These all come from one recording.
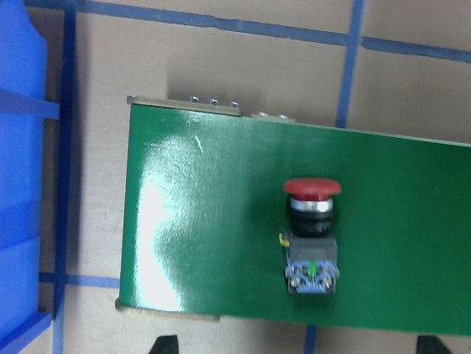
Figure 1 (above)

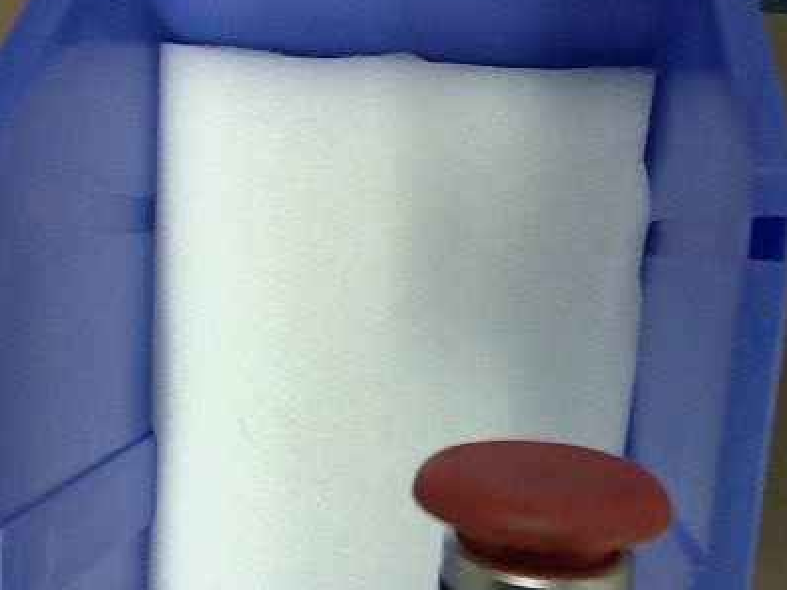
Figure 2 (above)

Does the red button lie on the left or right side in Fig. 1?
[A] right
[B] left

A

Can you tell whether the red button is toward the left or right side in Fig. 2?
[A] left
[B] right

B

